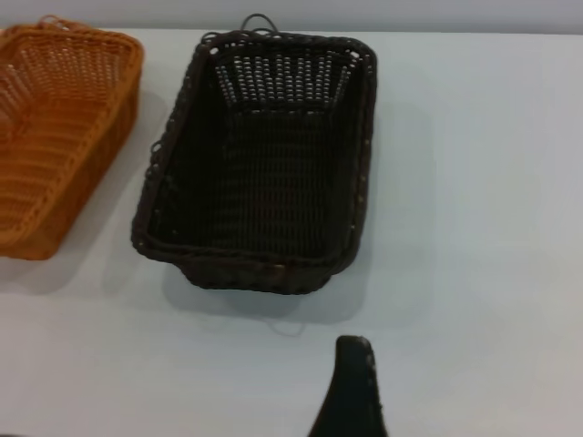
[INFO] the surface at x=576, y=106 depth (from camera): 636 mm
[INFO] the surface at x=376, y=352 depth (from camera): 492 mm
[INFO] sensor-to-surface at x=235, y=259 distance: 449 mm
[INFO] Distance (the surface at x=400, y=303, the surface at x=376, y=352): 54 mm
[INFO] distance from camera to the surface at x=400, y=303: 517 mm
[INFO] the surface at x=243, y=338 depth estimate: 512 mm
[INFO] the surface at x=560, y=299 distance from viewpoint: 504 mm
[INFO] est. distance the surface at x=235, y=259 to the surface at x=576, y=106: 446 mm
